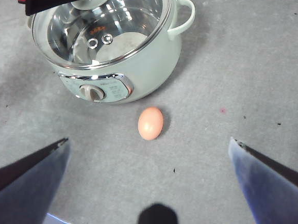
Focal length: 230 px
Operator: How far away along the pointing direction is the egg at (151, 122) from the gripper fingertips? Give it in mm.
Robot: approx. 227 millimetres
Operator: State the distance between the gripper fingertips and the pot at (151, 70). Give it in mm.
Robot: approx. 253 millimetres
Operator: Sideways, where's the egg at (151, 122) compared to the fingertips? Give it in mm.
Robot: left 6 millimetres
